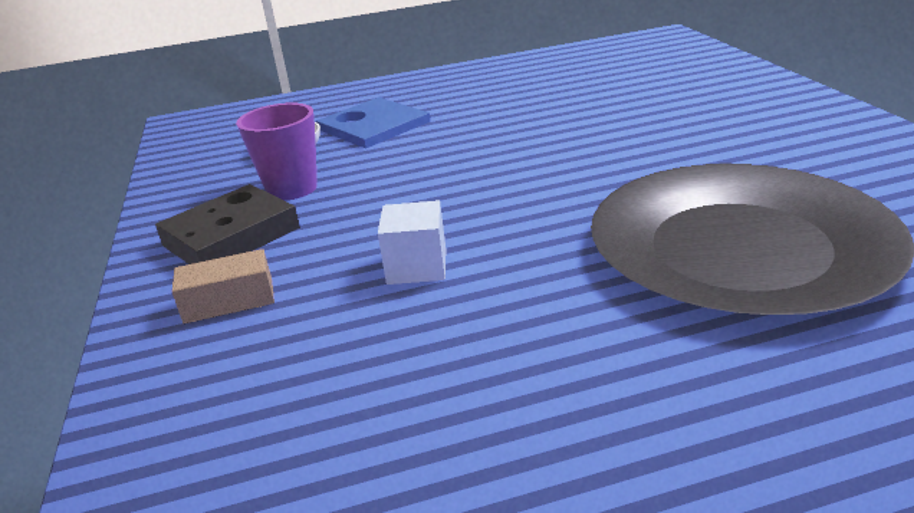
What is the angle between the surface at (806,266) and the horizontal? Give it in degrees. around 0°
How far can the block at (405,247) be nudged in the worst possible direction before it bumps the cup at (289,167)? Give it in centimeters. around 15.0 cm
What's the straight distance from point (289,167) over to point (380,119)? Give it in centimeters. around 18.8 cm
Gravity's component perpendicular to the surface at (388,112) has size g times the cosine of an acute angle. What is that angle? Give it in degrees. around 0°
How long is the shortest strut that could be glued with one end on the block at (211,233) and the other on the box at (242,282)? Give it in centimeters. around 3.5 cm
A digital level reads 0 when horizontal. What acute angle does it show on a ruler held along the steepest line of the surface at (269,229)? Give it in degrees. around 90°
